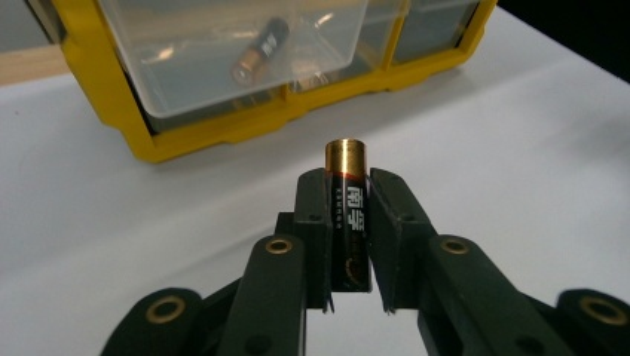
I want to know how far the spot at (182, 177) is from the camera. In cm, please.
Answer: 27.0 centimetres
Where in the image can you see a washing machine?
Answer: not found
Point to a battery, then give the depth in cm.
Answer: (349, 215), 9.3 centimetres
